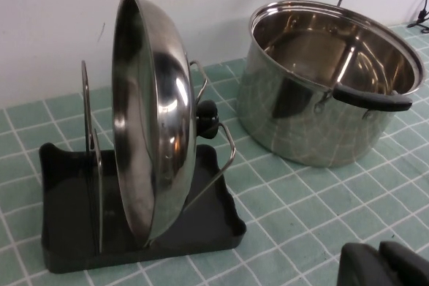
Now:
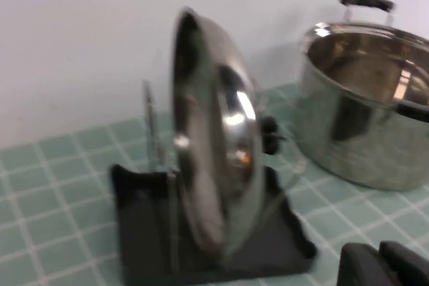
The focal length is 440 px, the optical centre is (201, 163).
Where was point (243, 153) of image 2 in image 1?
[176, 140]
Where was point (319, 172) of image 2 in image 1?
[258, 150]
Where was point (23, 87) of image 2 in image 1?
out of view
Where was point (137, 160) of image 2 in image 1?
[74, 138]
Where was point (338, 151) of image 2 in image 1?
[275, 128]
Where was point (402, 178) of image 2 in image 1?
[333, 156]
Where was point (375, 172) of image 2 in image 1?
[308, 149]
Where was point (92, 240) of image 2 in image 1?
[21, 221]
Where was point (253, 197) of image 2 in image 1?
[184, 184]
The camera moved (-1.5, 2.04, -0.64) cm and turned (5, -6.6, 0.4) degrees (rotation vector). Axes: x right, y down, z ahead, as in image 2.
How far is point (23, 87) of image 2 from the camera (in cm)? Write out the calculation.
Same point in image 1: out of view, so can't triangulate
Estimated depth ~ 55.5 cm
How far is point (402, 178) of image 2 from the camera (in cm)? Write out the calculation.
Same point in image 1: (333, 156)
Lens distortion: small
With the camera's turn undone = (333, 156) rotated by (-5, 6.6, -0.4) degrees = (391, 194)
Parallax in y = 194 - 178 = 16 px
Pixels from centre = 194 - 163 = 31 px
Depth = (focal length * move down - pixels from centre * move ahead) / parallax = (440 * 2.04 - 31 * (-0.64)) / 16 = (897.6 - (-19.84)) / 16 = 917.44 / 16 = 57.3 cm
